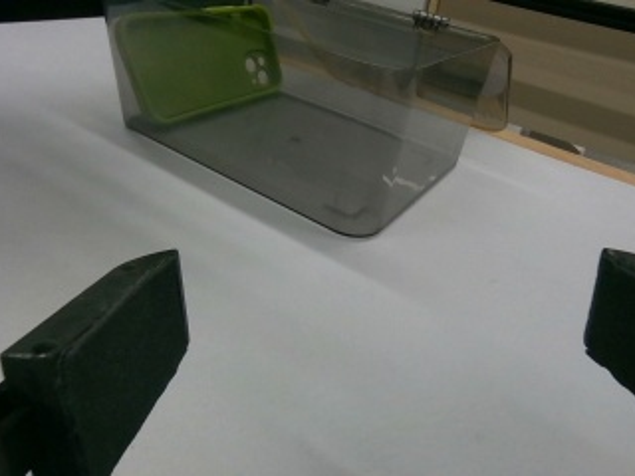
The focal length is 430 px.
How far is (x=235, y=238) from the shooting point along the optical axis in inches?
9.46

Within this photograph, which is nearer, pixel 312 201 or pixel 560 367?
pixel 560 367

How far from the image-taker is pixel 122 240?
0.228 m

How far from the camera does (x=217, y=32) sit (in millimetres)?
238

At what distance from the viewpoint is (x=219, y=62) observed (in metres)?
0.247

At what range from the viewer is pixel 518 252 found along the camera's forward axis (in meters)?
0.257

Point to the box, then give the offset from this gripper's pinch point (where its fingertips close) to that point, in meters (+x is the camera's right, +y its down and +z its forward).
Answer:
[326,129], offset (-0.012, -0.063, 0.113)

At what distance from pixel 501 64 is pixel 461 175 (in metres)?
0.092

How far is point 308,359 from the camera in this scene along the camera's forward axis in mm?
180

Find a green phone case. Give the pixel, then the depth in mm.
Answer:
(197, 60), 256 mm

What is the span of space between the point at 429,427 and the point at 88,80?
40.9 cm

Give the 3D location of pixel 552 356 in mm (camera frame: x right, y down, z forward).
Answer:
(110, 55, 193)

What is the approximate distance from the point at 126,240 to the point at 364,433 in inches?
6.02

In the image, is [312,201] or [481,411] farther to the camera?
[312,201]

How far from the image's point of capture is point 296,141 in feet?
0.787

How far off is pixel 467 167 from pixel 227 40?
0.210 m

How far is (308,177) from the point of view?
247mm

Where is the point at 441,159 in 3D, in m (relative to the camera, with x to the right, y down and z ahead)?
(0.088, -0.055, 0.300)
